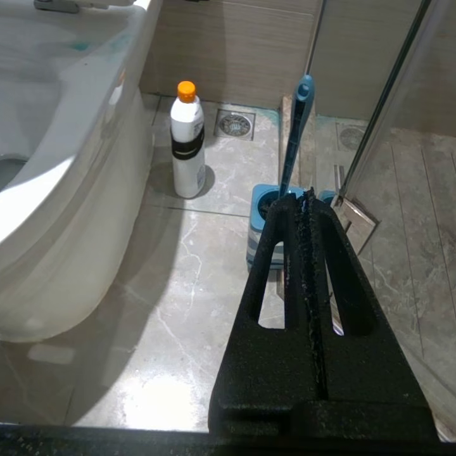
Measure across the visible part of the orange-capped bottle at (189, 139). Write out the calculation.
True size ≈ 6.0 cm
Edge pixels: (171, 139), (204, 139)
Apparent size = 204 − 171 = 33 px
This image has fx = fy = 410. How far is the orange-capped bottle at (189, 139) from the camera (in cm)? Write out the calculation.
Depth = focal length × true size / apparent size = 410 × 6.0 / 33 = 74.5 cm
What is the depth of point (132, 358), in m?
0.655
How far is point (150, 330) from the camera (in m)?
0.686
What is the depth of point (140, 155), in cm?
80.4
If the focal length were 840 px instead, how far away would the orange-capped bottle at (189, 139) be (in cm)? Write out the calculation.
Depth = focal length × true size / apparent size = 840 × 6.0 / 33 = 152.7 cm
